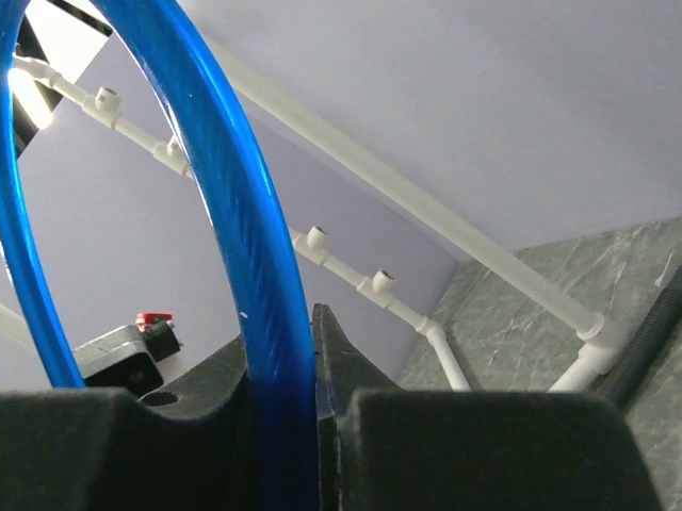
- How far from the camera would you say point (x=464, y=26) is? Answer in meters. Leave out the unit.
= 0.500
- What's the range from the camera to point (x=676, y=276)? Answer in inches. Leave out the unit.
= 18.9
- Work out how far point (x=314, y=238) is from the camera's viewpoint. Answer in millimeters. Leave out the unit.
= 838
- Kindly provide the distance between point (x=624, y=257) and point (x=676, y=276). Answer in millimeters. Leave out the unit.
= 115
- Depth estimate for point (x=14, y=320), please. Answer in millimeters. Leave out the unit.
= 500
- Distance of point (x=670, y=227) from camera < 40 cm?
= No.
